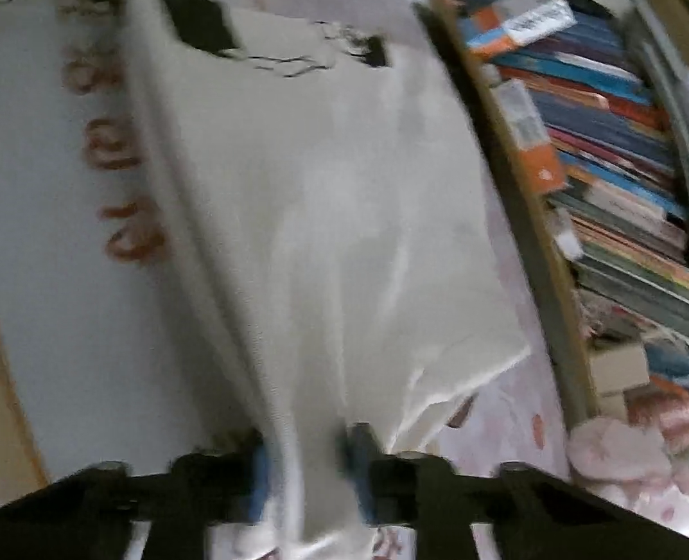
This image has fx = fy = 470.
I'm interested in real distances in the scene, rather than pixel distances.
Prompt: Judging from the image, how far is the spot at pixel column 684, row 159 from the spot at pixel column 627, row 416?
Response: 326 mm

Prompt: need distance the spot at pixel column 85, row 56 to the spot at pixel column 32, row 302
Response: 104 mm

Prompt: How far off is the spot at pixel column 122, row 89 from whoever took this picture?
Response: 167 mm

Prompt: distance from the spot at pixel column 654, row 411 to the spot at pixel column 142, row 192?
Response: 620 mm

